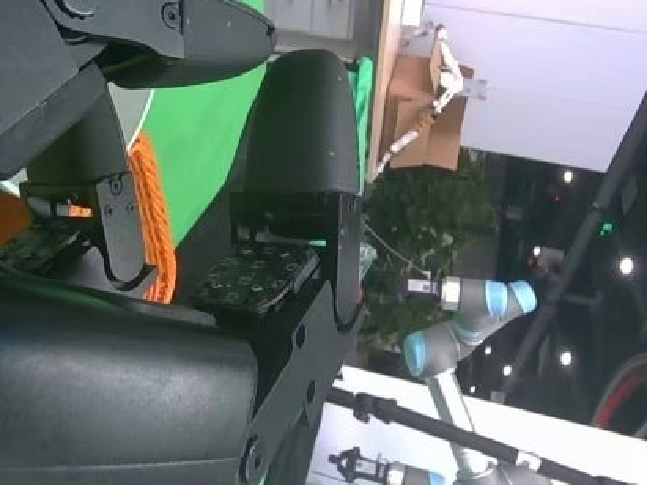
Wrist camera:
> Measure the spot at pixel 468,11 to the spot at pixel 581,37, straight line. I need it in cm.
about 48cm
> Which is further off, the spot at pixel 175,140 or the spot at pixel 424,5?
the spot at pixel 424,5
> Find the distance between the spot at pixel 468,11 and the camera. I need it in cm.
about 262cm
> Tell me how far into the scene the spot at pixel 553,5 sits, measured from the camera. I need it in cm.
about 254cm
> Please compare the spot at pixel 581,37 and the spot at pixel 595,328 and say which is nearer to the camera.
the spot at pixel 581,37
